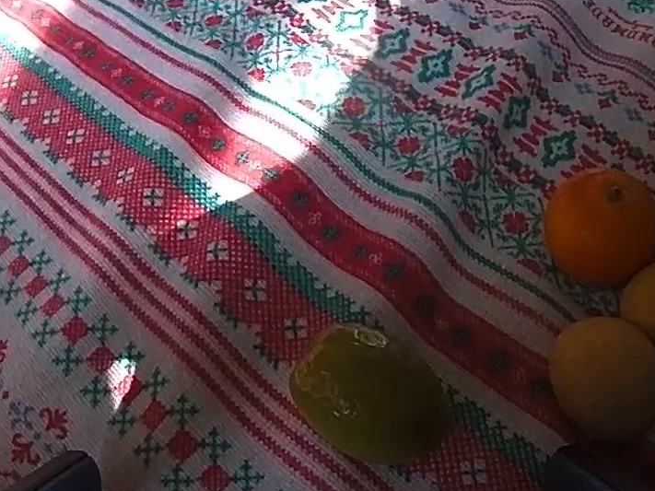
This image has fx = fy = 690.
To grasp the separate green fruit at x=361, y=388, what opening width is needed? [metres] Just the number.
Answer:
0.035
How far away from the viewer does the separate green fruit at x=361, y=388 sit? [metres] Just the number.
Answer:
0.142
